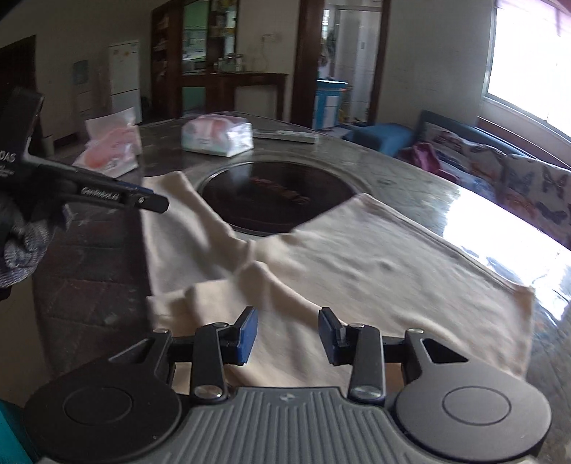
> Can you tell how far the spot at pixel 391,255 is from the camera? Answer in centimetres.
26.8 cm.
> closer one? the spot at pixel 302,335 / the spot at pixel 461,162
The spot at pixel 302,335.
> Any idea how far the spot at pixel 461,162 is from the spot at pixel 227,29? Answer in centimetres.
303.1 cm.
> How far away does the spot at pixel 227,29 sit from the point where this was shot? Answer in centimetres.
261.2 cm.
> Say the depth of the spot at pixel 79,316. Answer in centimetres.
17.7 cm.
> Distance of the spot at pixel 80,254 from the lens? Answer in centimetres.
24.2 cm.
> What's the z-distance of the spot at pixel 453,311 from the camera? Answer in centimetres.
20.6 cm.
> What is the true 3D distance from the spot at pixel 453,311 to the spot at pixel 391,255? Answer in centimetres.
8.9 cm.
